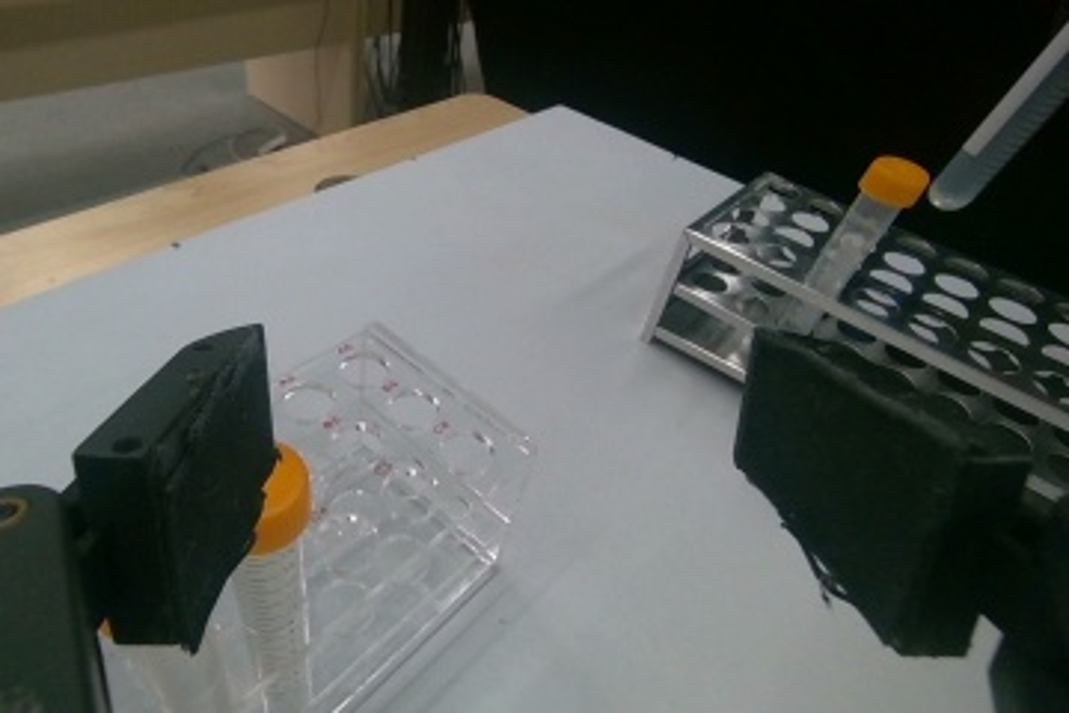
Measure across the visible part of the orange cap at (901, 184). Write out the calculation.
Physical span ~ 2.0 cm
Opposite edges: (872, 170), (920, 194)
Span in pixels = sqrt((920 - 872)**2 + (194 - 170)**2) = 54 px
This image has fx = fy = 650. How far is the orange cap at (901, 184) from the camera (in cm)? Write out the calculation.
Distance = focal length * physical span / span in pixels = 650 * 2.0 / 54 = 24.1 cm
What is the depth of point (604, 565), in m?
0.26
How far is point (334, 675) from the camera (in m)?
0.20
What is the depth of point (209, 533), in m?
0.07
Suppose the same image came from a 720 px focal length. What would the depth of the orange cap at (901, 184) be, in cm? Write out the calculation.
Distance = focal length * physical span / span in pixels = 720 * 2.0 / 54 = 26.7 cm
